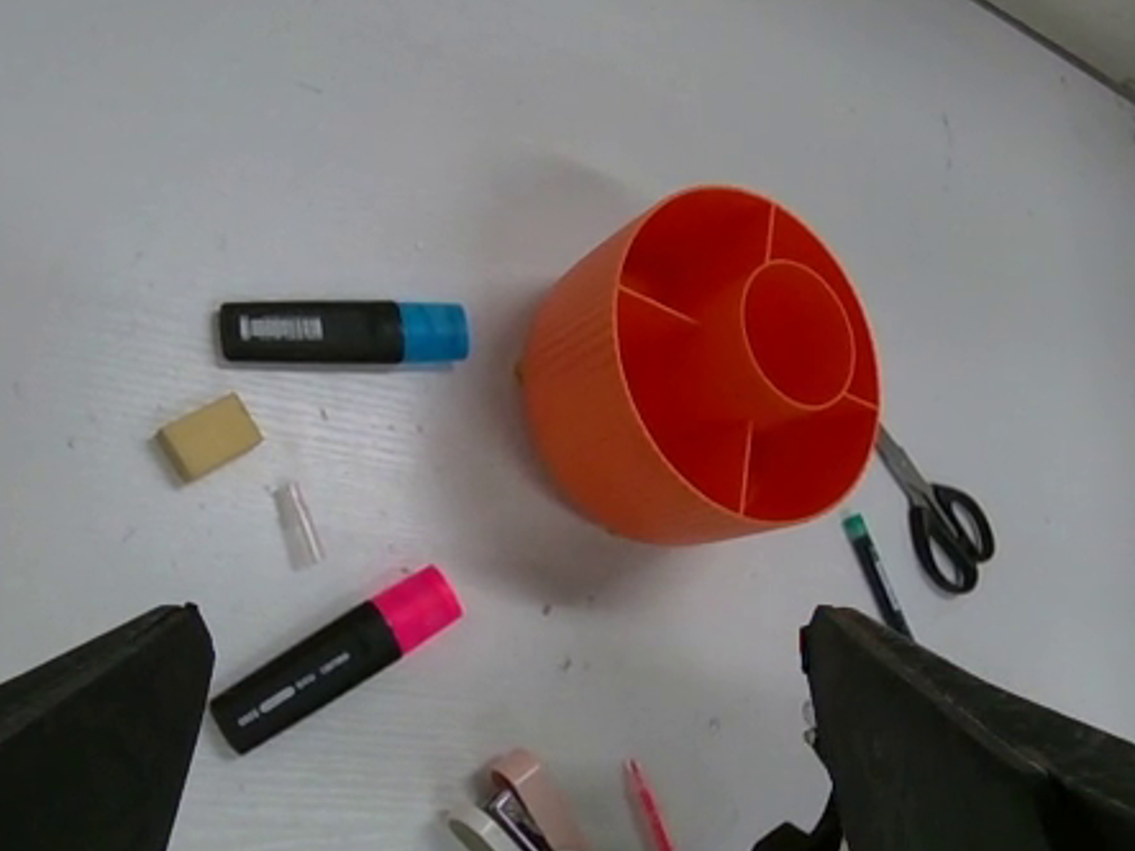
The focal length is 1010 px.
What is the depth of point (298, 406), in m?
0.409
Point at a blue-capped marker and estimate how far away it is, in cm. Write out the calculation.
Location: (339, 331)
Edges: (216, 334), (470, 334)
Size in the image = 470 - 216 = 254 px
True size ≈ 10.6 cm
Depth = focal length * true size / size in the image = 1010 * 10.6 / 254 = 42.1 cm
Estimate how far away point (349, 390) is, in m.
0.421
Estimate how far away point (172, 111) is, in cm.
40.3
